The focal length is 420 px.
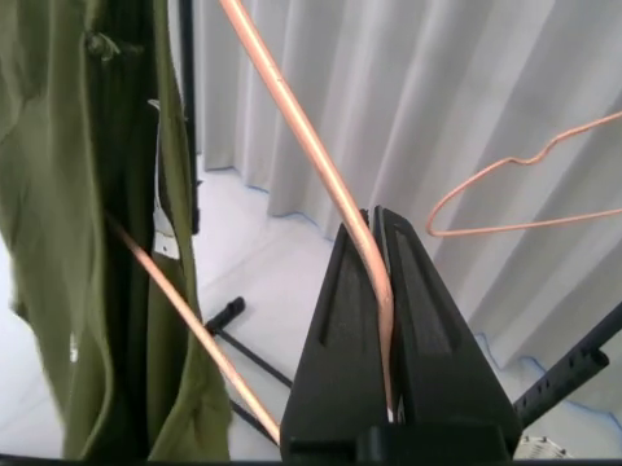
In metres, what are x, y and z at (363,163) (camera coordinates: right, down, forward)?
(0.176, -0.232, 1.393)

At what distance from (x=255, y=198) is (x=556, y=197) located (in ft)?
3.761

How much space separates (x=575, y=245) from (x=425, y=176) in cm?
45.4

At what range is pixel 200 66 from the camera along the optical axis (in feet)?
5.111

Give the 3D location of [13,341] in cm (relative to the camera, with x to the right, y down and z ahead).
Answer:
(-81.5, 29.7, 118.5)

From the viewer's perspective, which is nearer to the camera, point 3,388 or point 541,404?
point 541,404

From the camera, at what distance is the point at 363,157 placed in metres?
1.377

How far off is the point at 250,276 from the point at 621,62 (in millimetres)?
1187

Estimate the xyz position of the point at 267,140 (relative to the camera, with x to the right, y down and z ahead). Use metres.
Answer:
(-0.165, -0.356, 1.620)

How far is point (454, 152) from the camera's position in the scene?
116.2 centimetres

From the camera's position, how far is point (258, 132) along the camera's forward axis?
1628mm

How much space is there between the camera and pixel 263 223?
1.681 meters

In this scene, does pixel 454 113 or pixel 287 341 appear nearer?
pixel 454 113

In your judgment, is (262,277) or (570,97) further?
(262,277)

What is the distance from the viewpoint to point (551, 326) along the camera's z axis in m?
1.175

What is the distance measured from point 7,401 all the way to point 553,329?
1.481 m

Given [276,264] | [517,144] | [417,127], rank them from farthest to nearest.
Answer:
1. [276,264]
2. [417,127]
3. [517,144]

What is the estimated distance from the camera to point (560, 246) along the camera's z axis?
107.0 cm

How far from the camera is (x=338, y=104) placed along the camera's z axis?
4.433 feet

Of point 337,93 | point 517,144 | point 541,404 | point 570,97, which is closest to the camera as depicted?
point 541,404

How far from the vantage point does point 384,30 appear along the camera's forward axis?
3.662ft

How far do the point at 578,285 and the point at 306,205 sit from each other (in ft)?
3.273

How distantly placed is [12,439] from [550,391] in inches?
45.52
